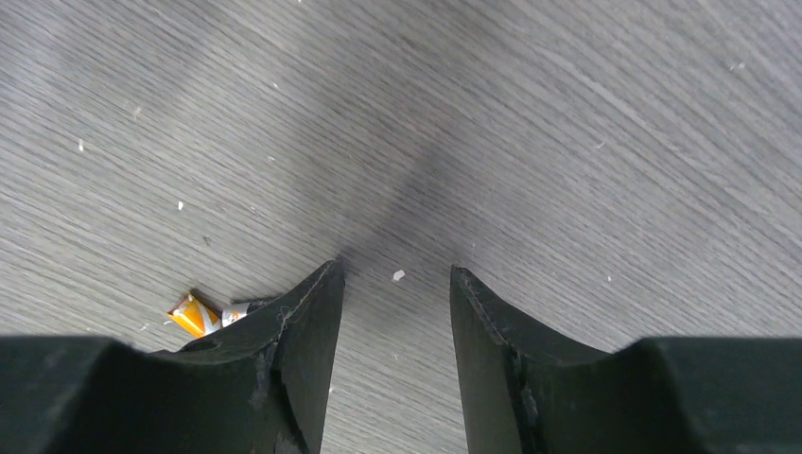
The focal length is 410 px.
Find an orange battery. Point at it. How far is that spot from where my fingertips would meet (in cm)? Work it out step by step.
Where the fingertips would meet: at (394, 274), depth ≈ 14.9 cm
Orange battery: at (190, 314), depth ≈ 14.7 cm
Ahead = object depth - fingertip depth = 14.7 - 14.9 = -0.2 cm
Right of the fingertips ≈ -7.4 cm
Down from the fingertips ≈ 1.4 cm
Straight-line distance = √(ahead² + right² + down²) = √((-0.2)² + (-7.4)² + 1.4²) = 7.5 cm
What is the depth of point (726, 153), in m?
0.141
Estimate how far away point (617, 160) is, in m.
0.141
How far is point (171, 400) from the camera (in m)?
0.045
